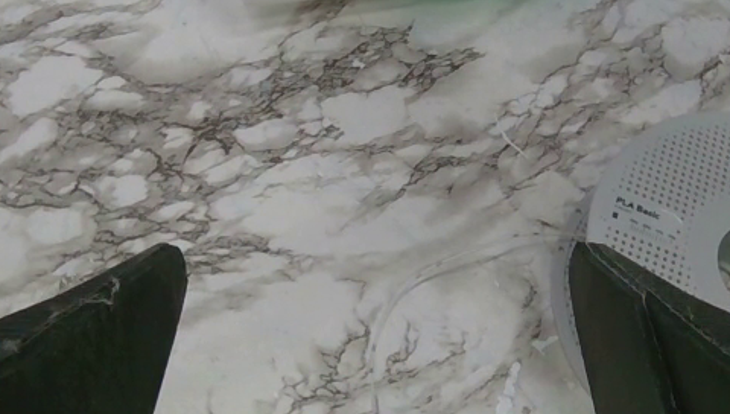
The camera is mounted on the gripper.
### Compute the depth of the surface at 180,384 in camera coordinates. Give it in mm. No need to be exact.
around 365 mm

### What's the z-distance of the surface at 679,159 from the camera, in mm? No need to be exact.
around 362 mm

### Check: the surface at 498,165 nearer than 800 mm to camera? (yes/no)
yes

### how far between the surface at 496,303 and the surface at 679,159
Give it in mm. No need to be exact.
around 135 mm

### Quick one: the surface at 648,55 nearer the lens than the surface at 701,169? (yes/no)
no

